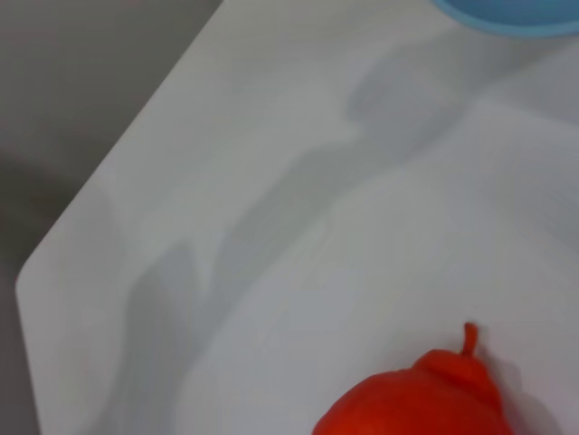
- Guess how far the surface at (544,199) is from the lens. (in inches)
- 11.6 in
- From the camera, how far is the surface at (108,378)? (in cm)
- 47.6 cm
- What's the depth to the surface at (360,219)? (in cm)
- 36.7 cm
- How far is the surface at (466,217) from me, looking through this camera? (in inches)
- 12.6 in
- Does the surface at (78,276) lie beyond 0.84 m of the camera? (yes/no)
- no
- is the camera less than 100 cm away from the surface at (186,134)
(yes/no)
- yes
